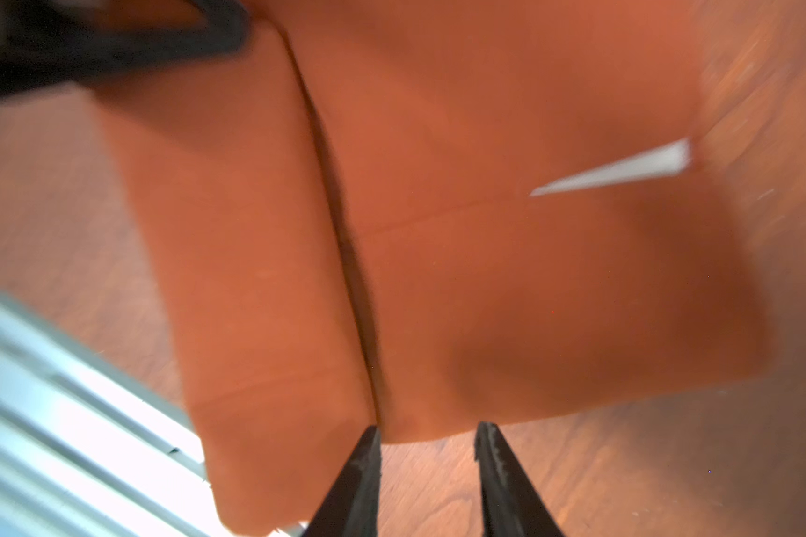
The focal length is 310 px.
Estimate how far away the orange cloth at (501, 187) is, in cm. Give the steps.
Real size: about 26.8 cm
Edges: (160, 290), (695, 129)
Apparent size = sqrt((695 - 160)^2 + (290 - 129)^2) = 559 px
Depth = focal length * real size / apparent size = 310 * 26.8 / 559 = 14.9 cm
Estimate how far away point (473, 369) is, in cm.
16.0
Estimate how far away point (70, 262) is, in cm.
15.1
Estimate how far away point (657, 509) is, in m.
0.174
